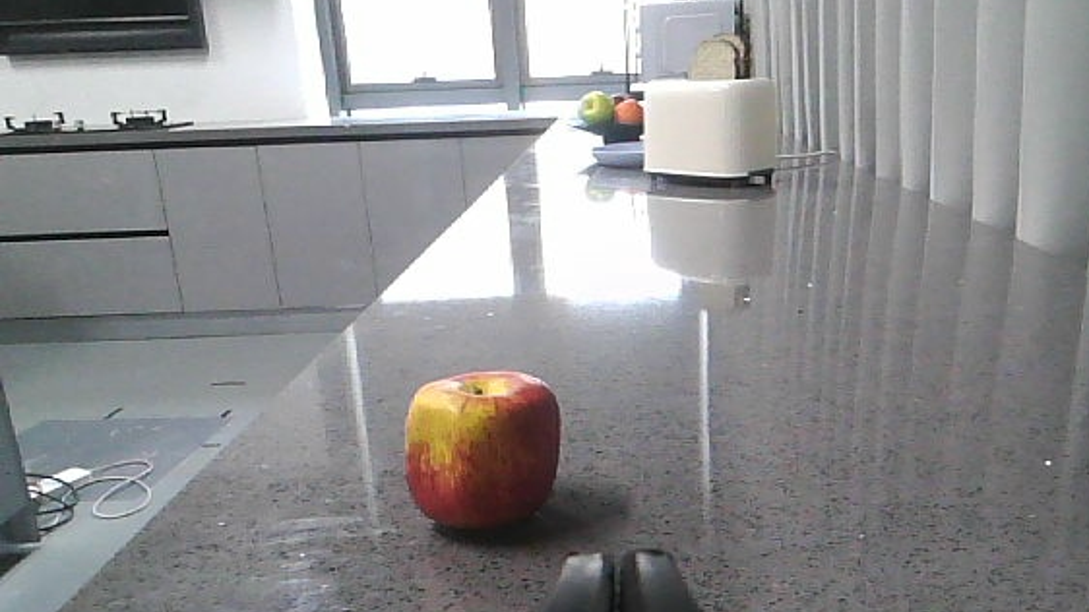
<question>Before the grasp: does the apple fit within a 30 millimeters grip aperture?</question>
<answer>Nope</answer>
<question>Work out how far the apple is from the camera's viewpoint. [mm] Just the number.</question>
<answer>419</answer>
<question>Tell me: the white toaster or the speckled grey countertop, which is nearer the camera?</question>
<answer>speckled grey countertop</answer>
